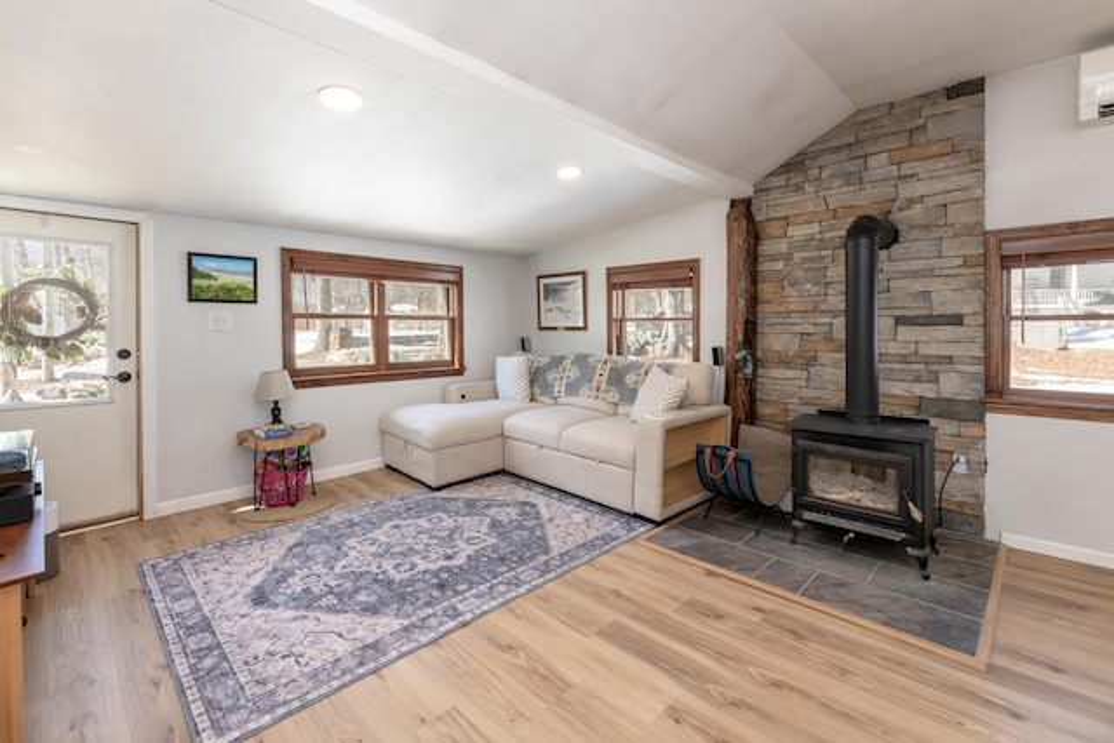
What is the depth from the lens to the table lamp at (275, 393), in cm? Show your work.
Edge pixels: (274, 370), (274, 424)
Physical span across the view ≈ 39.8 cm
Apparent span = 424 − 370 = 54 px
Focal length ≈ 530 px
Distance = focal length × physical span ÷ apparent span = 530 × 39.8 ÷ 54 = 390.6 cm
